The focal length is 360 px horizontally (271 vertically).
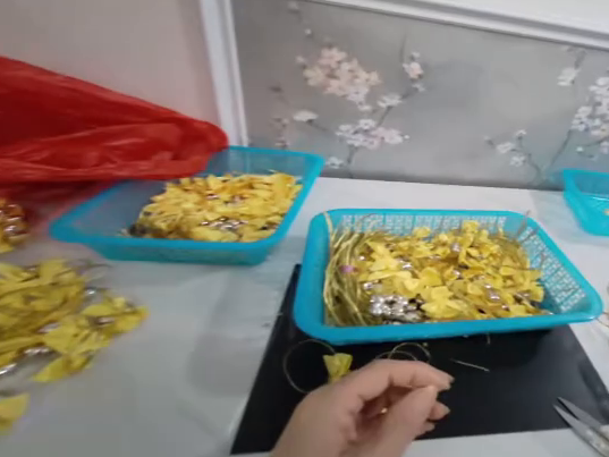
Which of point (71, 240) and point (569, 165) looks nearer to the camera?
point (71, 240)

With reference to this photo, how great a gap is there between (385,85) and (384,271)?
35.6cm

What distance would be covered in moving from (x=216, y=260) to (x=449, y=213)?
0.897 feet

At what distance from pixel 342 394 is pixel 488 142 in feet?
1.716

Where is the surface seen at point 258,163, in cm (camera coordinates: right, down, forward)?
(-7.3, -14.2, 64.1)

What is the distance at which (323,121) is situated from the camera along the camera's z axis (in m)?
0.571

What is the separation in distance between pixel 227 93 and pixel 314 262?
369 millimetres

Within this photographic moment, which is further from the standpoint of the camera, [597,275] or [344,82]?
[344,82]

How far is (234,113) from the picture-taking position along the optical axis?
58.5cm

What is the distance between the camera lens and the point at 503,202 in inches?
20.96

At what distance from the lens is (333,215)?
45.0 centimetres

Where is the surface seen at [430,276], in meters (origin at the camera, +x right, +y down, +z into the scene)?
(0.131, 0.071, 0.383)

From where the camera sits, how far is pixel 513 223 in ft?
1.386

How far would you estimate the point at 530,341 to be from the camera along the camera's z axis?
0.348 metres

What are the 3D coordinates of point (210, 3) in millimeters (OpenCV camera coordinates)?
(-117, -364, 458)

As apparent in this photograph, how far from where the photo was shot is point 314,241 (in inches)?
16.08

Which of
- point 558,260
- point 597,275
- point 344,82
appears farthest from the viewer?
point 344,82

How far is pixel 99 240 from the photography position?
48.4cm

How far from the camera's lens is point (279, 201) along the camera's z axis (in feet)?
1.806

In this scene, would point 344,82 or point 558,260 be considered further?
point 344,82

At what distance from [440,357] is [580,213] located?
383 millimetres

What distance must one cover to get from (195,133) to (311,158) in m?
0.159

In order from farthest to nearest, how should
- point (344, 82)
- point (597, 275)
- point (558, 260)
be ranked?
point (344, 82) → point (597, 275) → point (558, 260)
